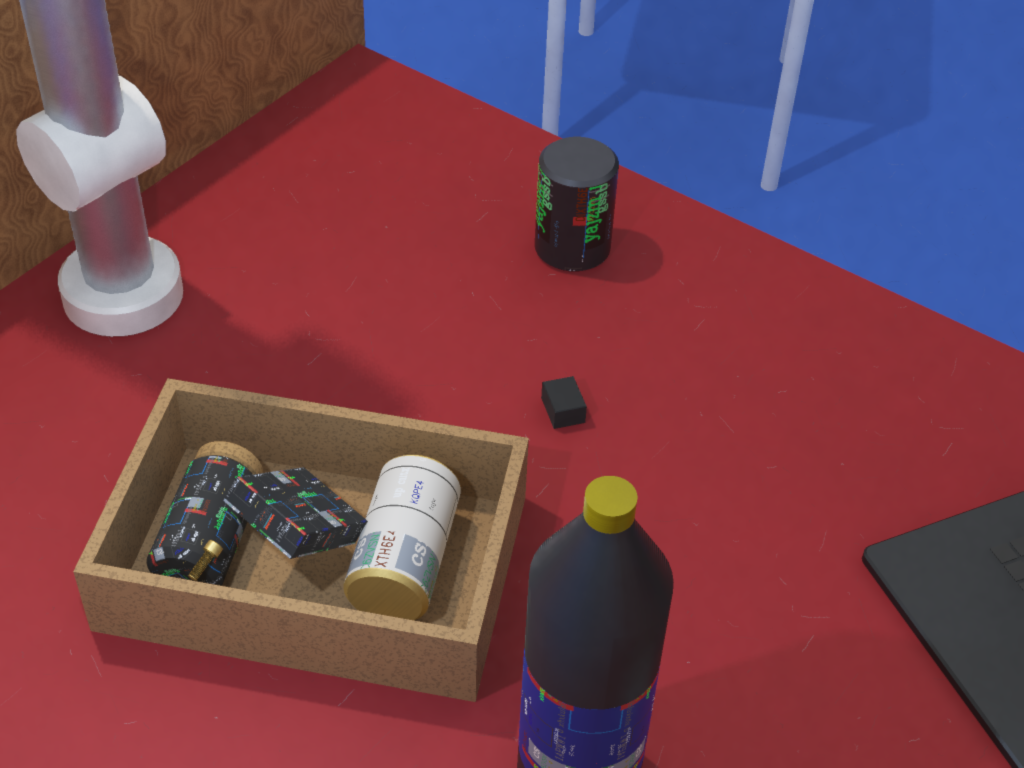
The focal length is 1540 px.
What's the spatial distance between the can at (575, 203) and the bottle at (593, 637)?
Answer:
1.9 ft
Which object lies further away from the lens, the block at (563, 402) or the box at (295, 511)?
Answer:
the block
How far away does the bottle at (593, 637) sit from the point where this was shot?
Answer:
3.0 ft
